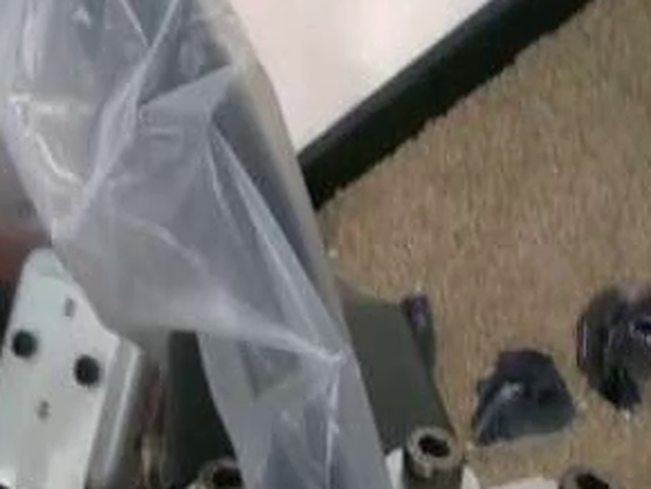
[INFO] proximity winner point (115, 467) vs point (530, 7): point (115, 467)
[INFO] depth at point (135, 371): 0.186 m
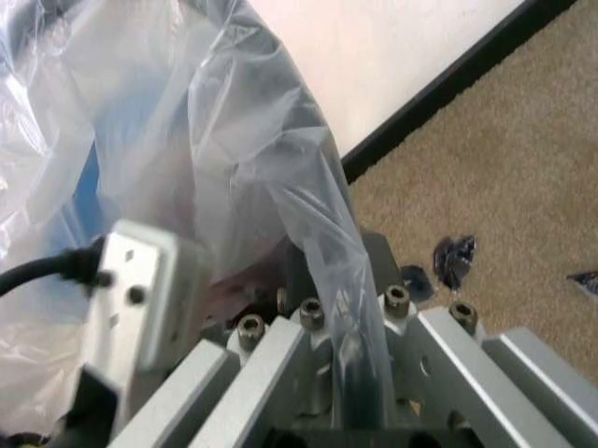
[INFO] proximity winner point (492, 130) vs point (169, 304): point (169, 304)
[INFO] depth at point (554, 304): 0.342 m
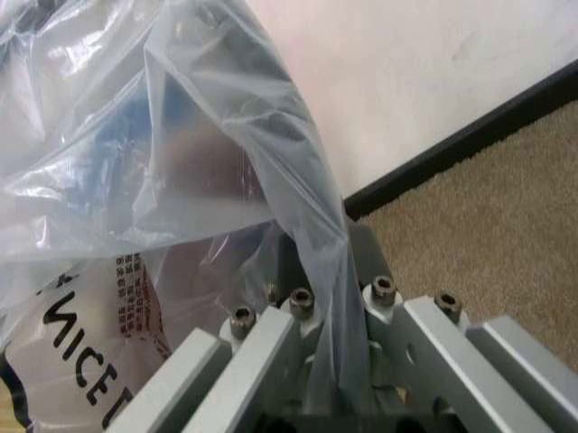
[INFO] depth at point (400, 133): 0.419 m
